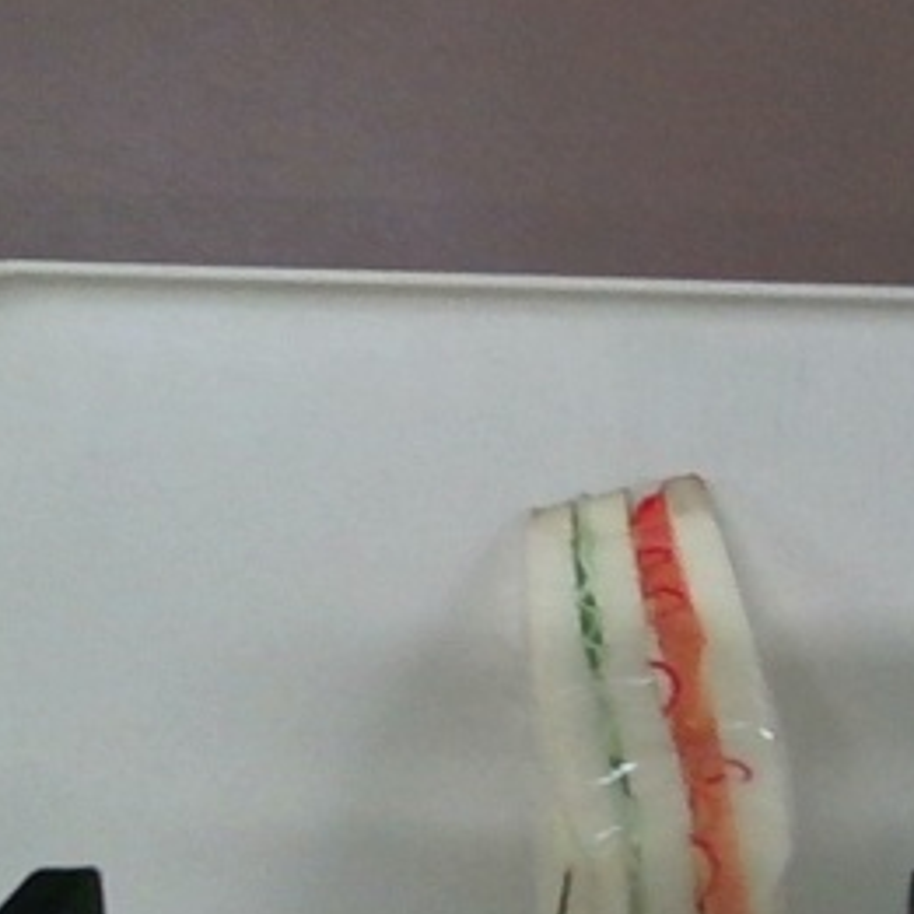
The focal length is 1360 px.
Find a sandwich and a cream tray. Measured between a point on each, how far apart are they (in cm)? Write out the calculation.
Sandwich: pixel (660, 793), depth: about 30.7 cm
Cream tray: pixel (190, 583), depth: about 35.0 cm
Gap in the image plane: about 12.7 cm
Depth gap = 35.0 - 30.7 = 4.3 cm
Distance = sqrt(gap in the image plane^2 + depth gap^2) = sqrt(12.7^2 + 4.3^2) = 13.4 cm
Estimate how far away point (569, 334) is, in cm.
35.4
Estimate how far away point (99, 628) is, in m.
0.349
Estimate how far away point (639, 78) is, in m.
0.354
